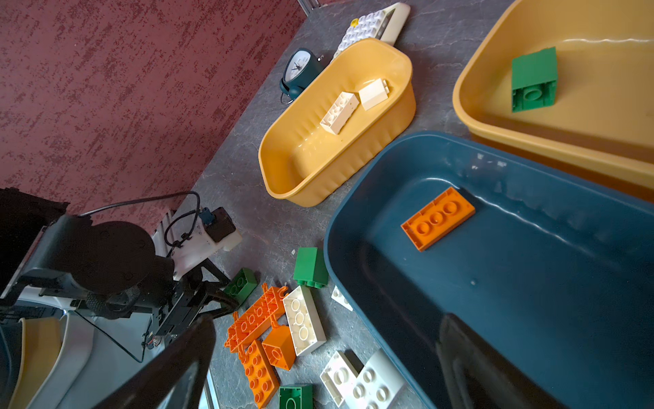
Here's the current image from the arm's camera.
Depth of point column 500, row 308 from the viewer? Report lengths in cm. approximately 18.9cm
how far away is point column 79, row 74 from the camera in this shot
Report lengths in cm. approximately 48.8cm
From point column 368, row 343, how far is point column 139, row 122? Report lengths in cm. approximately 69.6cm
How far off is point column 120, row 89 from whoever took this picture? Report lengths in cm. approximately 53.5cm
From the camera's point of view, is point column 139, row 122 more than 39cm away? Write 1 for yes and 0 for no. 1
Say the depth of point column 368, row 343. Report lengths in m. approximately 0.240m
